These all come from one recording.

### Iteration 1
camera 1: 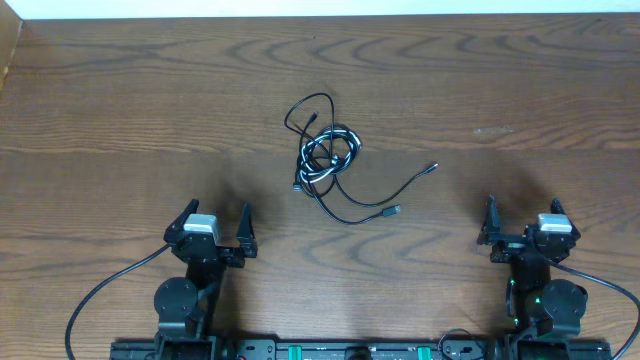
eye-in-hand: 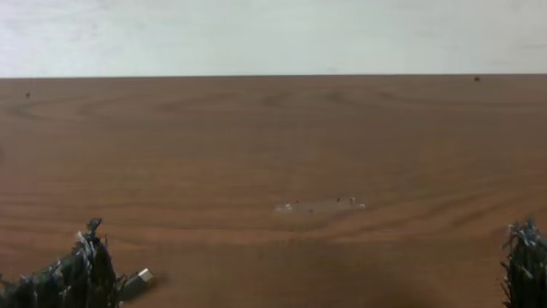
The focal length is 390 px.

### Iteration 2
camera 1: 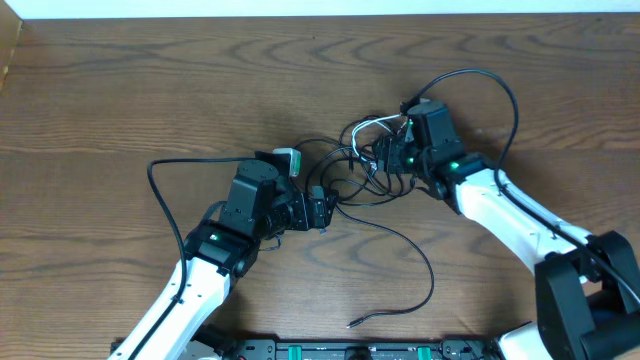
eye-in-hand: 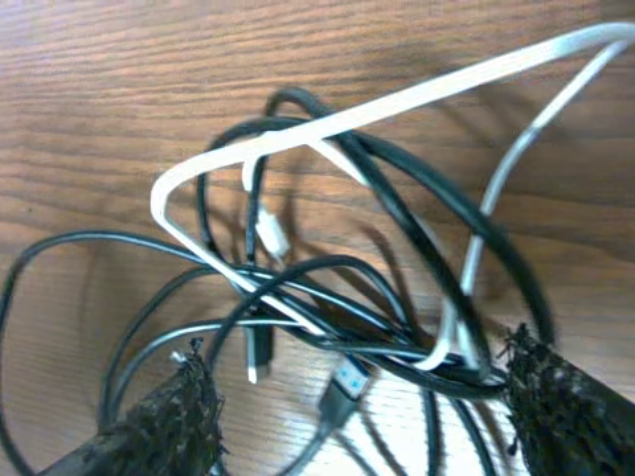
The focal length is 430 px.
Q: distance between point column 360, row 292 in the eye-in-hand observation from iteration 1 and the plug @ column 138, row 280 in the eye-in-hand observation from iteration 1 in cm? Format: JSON {"estimate_cm": 16.4}
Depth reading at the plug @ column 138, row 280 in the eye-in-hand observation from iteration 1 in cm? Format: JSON {"estimate_cm": 30.3}
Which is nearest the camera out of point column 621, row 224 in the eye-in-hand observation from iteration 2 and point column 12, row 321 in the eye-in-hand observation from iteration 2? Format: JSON {"estimate": "point column 621, row 224 in the eye-in-hand observation from iteration 2"}
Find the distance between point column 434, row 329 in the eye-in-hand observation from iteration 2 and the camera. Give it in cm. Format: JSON {"estimate_cm": 16.7}
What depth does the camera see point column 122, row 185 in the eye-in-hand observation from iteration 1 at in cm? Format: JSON {"estimate_cm": 40.0}
